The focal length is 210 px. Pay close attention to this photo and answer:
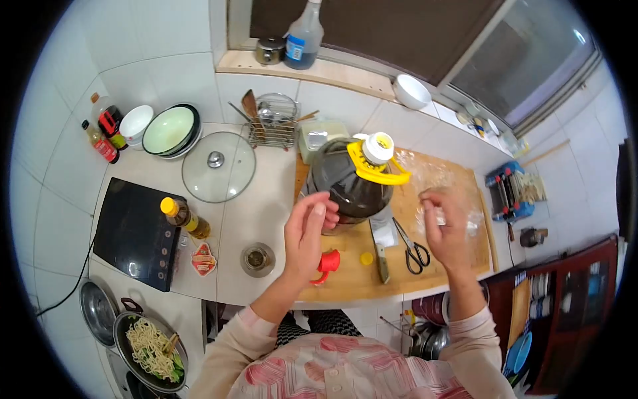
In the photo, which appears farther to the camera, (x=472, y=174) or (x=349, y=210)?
(x=472, y=174)

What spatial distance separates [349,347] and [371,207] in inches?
9.71

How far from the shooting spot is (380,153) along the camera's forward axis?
299 mm

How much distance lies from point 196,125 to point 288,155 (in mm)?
331

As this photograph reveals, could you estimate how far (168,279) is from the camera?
1.306 ft

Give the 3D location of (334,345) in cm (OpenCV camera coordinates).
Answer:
(2.0, 25.1, 26.1)

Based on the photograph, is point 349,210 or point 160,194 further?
point 160,194

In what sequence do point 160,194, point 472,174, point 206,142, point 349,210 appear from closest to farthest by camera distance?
point 349,210 < point 160,194 < point 206,142 < point 472,174

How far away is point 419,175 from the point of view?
775mm

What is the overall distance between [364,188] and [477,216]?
847 millimetres

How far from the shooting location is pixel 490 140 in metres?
0.683

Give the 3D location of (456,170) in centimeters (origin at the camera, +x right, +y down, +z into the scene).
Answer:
(67.1, -10.0, 85.6)

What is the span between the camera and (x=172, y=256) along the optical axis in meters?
0.424

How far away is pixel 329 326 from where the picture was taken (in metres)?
0.560

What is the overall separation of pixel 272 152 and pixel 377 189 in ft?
1.394

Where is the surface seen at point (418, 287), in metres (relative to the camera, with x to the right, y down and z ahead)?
(0.327, 0.330, 0.585)

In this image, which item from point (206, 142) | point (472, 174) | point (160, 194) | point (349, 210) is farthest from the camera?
point (472, 174)

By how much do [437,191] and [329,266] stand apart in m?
0.350

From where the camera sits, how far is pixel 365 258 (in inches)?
23.28

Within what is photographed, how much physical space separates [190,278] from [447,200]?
0.673 m

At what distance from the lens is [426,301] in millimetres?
1002

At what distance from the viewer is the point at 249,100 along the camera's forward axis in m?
0.488
